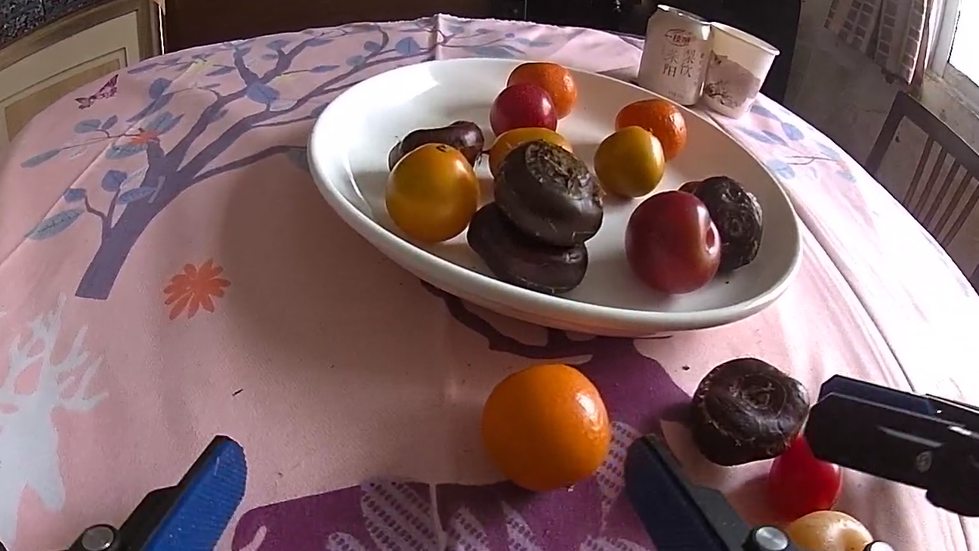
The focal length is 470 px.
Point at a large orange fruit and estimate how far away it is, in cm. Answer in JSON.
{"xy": [546, 430], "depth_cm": 11.4}
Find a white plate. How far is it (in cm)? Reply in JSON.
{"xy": [357, 130], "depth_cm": 23.5}
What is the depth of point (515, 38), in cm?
44.9
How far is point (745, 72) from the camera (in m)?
0.318
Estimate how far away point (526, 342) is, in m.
0.169
